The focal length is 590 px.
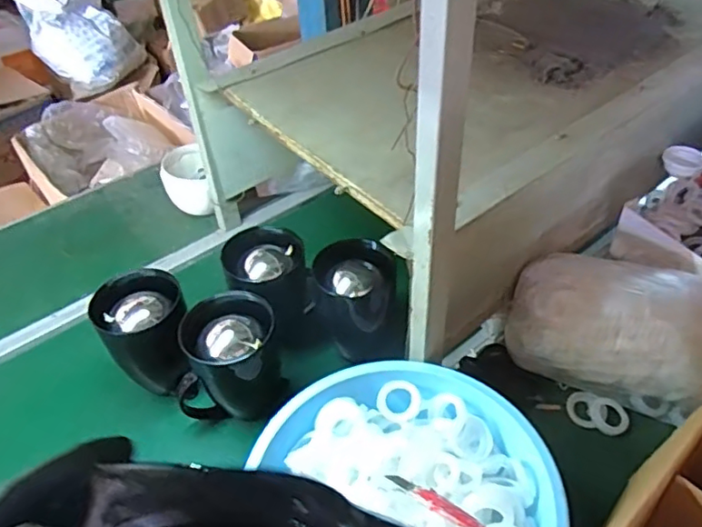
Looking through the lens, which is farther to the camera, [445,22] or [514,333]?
[514,333]

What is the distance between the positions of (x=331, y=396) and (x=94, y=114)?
163.5 centimetres

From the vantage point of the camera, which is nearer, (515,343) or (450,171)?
(450,171)

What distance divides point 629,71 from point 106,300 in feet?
3.139

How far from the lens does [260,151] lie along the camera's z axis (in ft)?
3.936

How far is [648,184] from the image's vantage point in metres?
1.207

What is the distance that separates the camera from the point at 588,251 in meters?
1.171

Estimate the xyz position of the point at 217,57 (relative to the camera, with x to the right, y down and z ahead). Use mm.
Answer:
(-451, -696, 2003)

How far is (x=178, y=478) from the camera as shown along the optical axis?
24.1 cm

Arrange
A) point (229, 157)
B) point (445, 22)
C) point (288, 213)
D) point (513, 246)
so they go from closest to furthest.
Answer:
point (445, 22) → point (513, 246) → point (229, 157) → point (288, 213)

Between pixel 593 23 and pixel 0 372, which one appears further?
pixel 593 23

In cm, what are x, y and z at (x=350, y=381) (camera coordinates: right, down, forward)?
(-0.1, 16.1, 80.2)

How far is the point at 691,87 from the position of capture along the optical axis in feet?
3.430

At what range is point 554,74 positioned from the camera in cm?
102.0

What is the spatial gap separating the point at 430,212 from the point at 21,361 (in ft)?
2.714

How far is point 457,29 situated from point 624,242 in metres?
0.751

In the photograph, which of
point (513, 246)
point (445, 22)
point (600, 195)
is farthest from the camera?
point (600, 195)

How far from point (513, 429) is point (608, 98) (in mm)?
572

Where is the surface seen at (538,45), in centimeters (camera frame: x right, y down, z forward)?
(35.8, -41.6, 111.2)

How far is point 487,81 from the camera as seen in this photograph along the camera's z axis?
1.039 m

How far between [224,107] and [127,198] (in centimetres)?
41.3

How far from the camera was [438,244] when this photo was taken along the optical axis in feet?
2.212

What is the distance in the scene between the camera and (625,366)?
0.866 m
